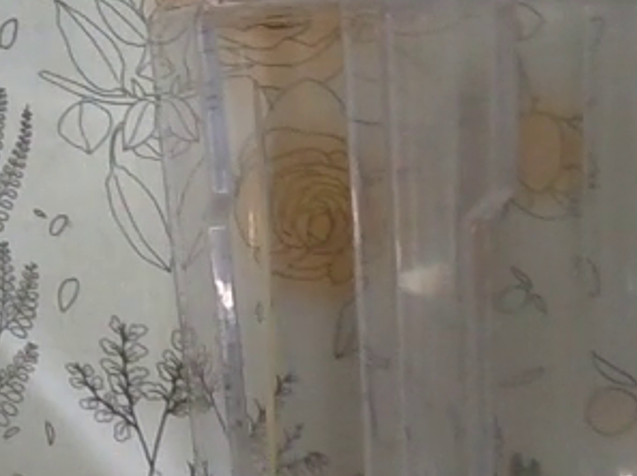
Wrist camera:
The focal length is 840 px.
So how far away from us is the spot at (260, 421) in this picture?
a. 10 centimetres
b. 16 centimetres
b
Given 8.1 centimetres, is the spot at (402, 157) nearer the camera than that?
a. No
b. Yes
a
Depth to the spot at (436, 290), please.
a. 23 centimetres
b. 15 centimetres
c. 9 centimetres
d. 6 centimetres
b
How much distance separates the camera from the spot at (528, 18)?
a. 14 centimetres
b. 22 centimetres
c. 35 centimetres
a
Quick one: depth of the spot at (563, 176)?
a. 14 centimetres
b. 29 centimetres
a
